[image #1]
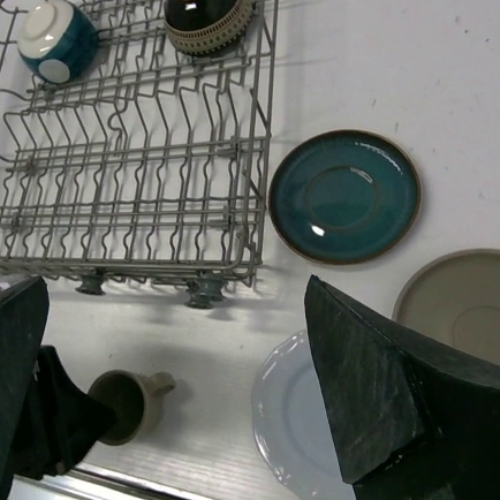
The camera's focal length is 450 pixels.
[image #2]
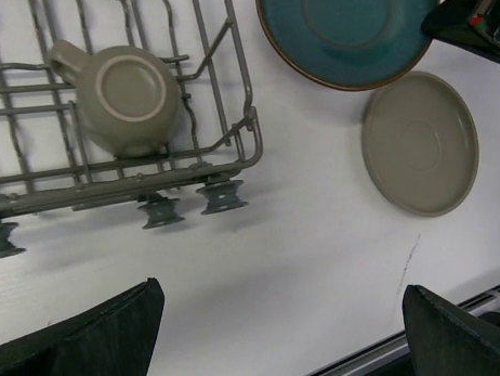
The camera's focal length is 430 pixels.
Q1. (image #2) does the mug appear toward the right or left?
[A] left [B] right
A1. [A] left

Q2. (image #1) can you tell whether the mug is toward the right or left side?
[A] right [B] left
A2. [B] left

